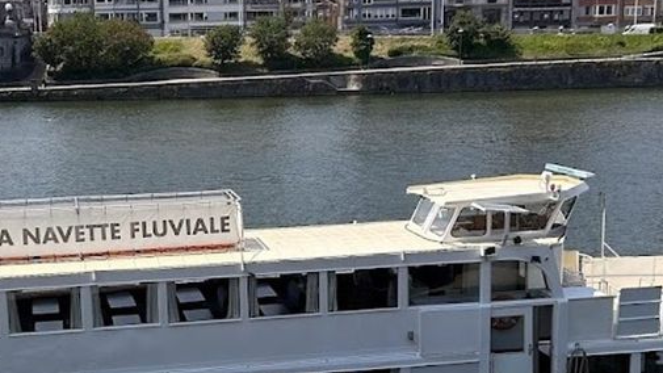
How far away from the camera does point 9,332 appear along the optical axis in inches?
624

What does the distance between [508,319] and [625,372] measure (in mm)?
2228

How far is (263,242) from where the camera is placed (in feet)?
59.0

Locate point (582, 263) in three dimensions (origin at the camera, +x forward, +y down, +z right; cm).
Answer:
(2118, 144, 463)

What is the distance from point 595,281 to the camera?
64.5 feet

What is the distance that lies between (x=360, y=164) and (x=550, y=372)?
37.1 m

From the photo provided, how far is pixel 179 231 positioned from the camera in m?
17.0

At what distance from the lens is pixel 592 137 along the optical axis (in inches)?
2553

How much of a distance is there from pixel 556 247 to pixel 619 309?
55.6 inches

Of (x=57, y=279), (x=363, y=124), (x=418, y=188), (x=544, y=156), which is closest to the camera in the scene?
(x=57, y=279)

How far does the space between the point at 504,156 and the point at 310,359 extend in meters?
41.3

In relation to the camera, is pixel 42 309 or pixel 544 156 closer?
pixel 42 309

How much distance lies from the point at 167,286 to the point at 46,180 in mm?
38037

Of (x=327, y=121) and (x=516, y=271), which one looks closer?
(x=516, y=271)

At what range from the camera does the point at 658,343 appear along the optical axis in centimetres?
1815

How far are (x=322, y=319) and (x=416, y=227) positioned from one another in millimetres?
2504

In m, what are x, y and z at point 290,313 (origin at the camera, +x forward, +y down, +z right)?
(17.27, 1.98, -0.64)

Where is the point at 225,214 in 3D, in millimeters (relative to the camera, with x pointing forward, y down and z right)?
(17151, 440, -1656)

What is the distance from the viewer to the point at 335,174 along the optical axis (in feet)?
170

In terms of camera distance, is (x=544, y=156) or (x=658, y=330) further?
(x=544, y=156)

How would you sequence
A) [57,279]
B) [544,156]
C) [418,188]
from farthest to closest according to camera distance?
[544,156], [418,188], [57,279]

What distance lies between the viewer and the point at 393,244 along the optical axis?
17.5m

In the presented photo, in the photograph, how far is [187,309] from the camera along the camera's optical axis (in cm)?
1682
